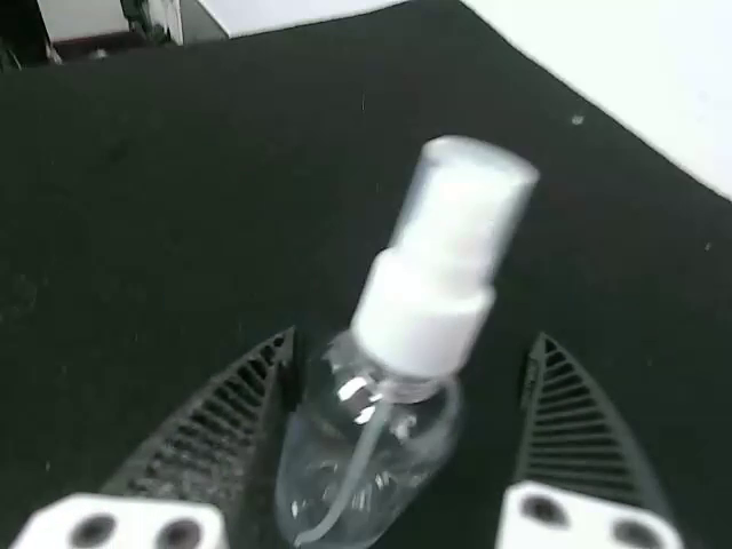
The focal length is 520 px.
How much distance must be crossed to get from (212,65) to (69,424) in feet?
0.782

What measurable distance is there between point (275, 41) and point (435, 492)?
0.308 metres

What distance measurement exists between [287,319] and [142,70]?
7.98 inches

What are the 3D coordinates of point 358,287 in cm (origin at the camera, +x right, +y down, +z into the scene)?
(0.0, 0.9, 24.7)

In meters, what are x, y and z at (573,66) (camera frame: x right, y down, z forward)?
(0.161, -0.153, 0.393)

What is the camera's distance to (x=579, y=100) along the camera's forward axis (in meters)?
0.370

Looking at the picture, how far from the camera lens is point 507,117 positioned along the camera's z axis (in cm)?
34.9

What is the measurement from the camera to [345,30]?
0.385m

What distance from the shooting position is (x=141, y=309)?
8.74 inches

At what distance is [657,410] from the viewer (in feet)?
0.750

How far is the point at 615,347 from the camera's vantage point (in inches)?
9.73

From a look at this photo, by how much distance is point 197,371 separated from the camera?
207 mm

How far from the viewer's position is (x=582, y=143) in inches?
13.43

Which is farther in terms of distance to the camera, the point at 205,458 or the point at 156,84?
the point at 156,84

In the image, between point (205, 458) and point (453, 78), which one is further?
point (453, 78)

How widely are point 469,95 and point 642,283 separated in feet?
0.551

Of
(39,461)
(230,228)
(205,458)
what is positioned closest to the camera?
(205,458)

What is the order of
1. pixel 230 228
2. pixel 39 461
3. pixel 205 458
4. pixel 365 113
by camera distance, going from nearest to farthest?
pixel 205 458
pixel 39 461
pixel 230 228
pixel 365 113

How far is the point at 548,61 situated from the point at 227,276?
1.031 ft

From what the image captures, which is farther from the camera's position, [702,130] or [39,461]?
[702,130]

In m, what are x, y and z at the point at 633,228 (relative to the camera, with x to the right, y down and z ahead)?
(0.156, -0.023, 0.297)

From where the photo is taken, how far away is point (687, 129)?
345 mm

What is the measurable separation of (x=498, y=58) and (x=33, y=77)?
0.311 m
